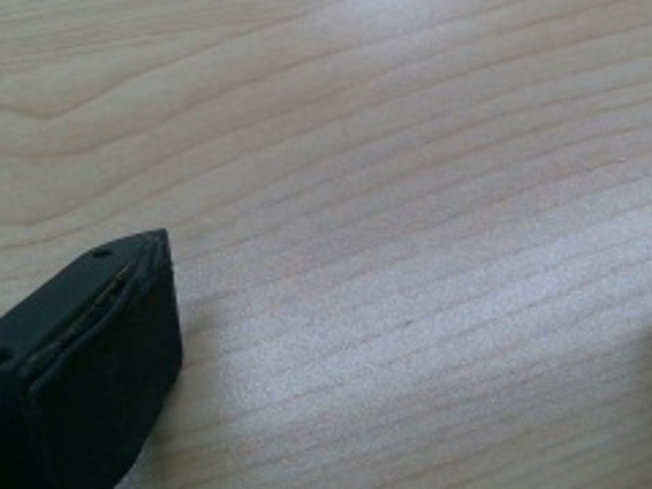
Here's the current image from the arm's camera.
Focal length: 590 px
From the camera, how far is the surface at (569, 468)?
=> Estimated at 8.8 cm.
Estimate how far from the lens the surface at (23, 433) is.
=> About 5.9 cm from the camera.
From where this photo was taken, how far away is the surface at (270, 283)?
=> 10.6 cm.
